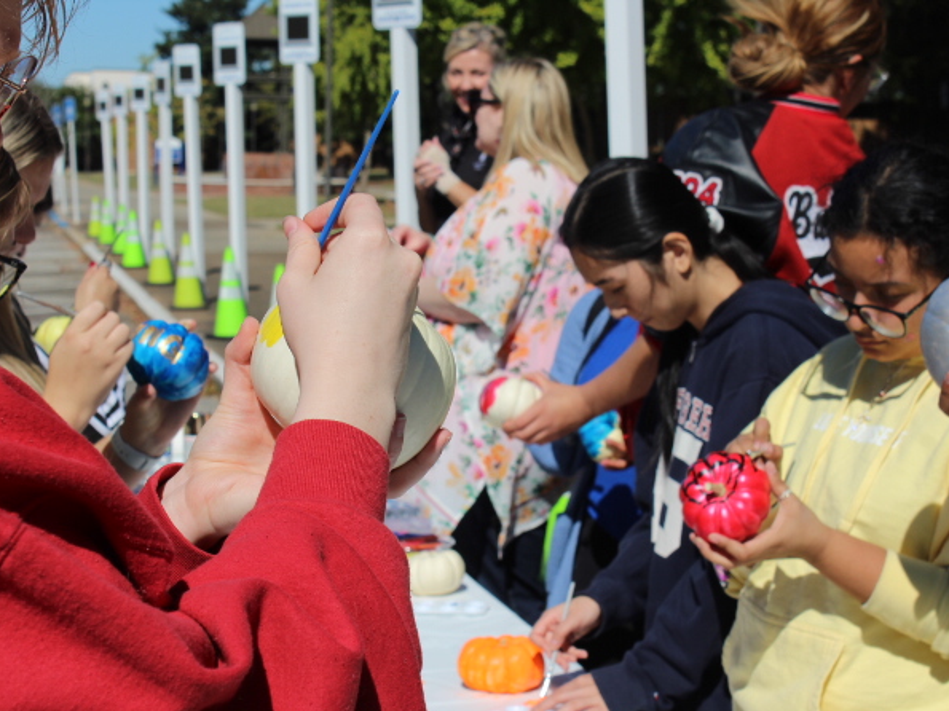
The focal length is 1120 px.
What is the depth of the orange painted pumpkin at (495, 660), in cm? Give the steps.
Edges: (457, 664), (544, 664)
Real span: about 19.7 cm
Span in pixels = 544 - 457 = 87 px
Distance = focal length * real span / span in pixels = 1120 * 19.7 / 87 = 253.6 cm
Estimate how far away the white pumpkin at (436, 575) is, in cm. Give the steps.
Edges: (409, 572), (465, 572)
Real span: about 16.0 cm
Span in pixels = 465 - 409 = 56 px
Distance = focal length * real span / span in pixels = 1120 * 16.0 / 56 = 320.0 cm
